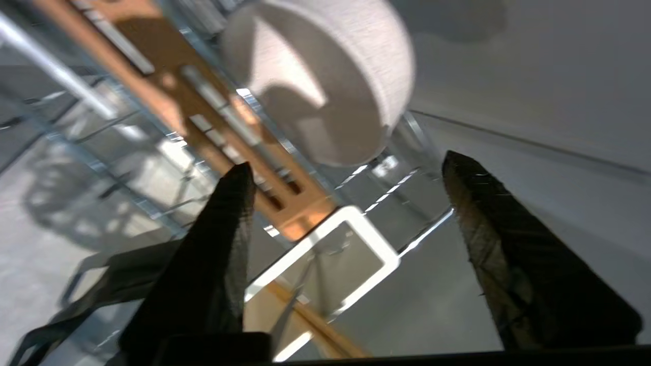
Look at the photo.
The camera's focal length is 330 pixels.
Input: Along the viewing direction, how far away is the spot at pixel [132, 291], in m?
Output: 0.615 m
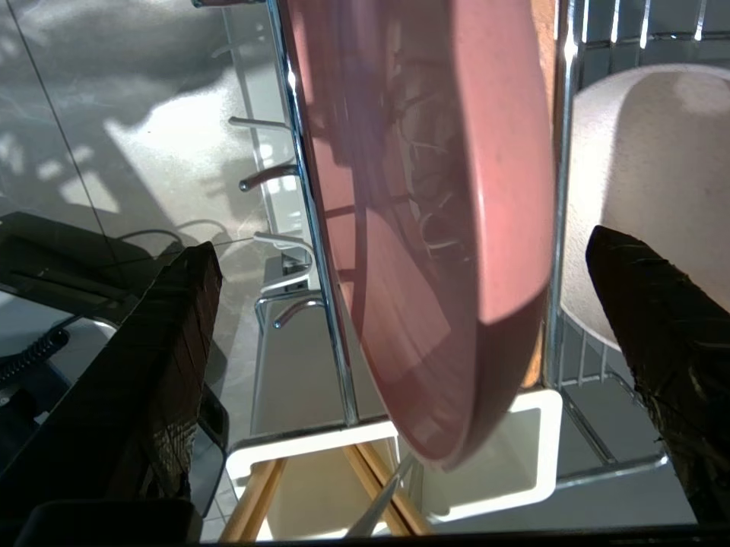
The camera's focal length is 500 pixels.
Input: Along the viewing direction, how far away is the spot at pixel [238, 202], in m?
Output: 0.756 m
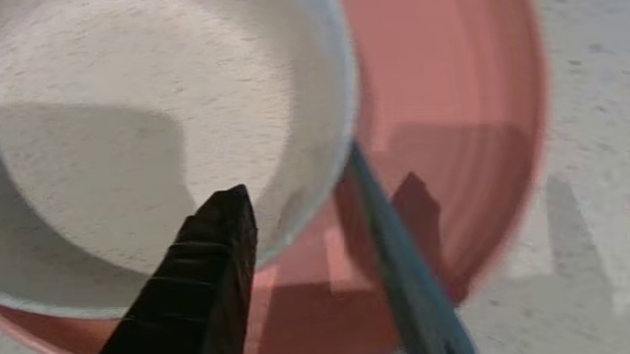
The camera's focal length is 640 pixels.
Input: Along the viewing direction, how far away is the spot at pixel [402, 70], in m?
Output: 0.228 m
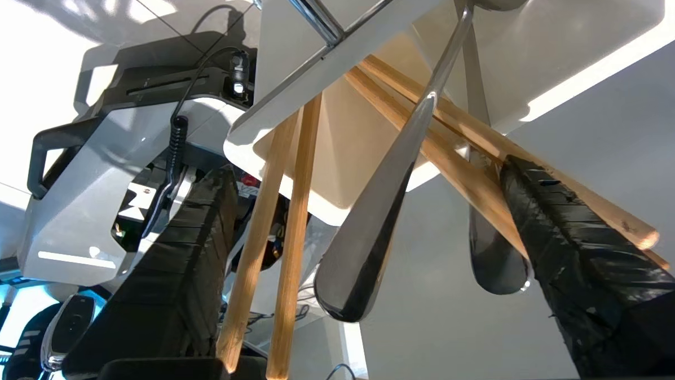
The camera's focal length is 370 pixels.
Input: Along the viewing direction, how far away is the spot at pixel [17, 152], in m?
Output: 0.815 m
